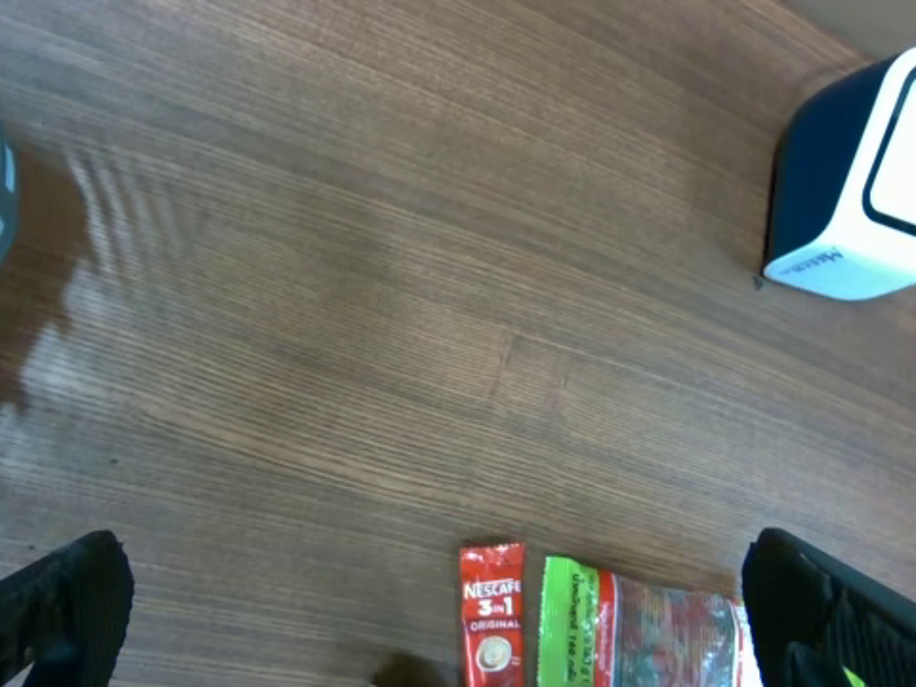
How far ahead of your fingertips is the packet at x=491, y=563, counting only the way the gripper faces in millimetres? About 163 mm.
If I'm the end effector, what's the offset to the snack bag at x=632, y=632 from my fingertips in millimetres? Approximately 105 mm to the right, 217 mm down and 163 mm forward.
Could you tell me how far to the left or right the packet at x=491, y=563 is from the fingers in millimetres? Around 26 mm to the right.
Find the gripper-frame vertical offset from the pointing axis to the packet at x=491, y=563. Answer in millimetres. The TCP, moving up or down in the tool frame to center on the packet at x=491, y=563, needs to go 166 mm down.
